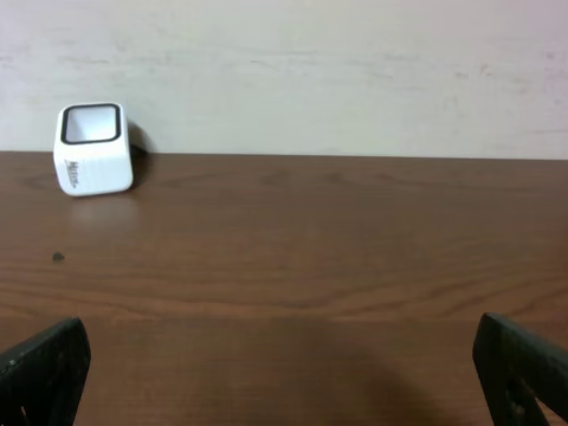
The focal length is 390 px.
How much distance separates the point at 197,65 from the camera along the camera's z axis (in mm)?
536

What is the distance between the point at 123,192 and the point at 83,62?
0.667 ft

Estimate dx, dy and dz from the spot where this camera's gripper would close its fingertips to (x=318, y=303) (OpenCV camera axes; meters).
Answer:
(0.032, 0.044, 0.240)

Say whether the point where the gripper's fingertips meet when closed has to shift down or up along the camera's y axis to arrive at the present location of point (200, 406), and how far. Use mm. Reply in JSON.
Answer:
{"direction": "down", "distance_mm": 93}

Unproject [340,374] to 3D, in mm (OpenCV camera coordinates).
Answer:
(40, 115, 274)

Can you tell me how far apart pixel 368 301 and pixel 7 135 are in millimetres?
599

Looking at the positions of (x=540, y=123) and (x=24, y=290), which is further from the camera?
(x=540, y=123)

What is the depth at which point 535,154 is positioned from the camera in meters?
0.616

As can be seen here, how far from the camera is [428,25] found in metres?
0.514

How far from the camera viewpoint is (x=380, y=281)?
36.2 cm

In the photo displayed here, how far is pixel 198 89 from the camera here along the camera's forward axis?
55.3 cm

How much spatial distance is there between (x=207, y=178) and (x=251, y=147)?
4.03 inches

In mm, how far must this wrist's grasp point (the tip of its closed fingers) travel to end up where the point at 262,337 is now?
215

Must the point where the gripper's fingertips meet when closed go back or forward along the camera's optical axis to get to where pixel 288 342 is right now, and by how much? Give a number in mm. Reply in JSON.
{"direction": "forward", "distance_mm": 202}

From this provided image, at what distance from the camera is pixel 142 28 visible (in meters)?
0.510

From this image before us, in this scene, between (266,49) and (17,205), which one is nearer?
(17,205)

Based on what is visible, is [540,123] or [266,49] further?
[540,123]

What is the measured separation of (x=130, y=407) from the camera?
248 mm

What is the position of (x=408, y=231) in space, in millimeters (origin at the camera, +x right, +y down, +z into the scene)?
(140, 21, 434)

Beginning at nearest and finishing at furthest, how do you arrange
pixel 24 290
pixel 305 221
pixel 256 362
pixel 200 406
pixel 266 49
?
1. pixel 200 406
2. pixel 256 362
3. pixel 24 290
4. pixel 305 221
5. pixel 266 49

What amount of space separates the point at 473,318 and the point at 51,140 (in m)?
0.623

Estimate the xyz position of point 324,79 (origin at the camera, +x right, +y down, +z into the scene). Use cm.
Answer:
(5.8, -19.0, 55.0)

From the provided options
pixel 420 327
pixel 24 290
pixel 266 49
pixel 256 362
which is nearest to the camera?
pixel 256 362

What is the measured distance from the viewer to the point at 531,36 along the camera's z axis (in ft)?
1.716

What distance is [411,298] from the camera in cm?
34.3

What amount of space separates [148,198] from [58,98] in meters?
0.233

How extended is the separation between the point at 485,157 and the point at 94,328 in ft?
1.958
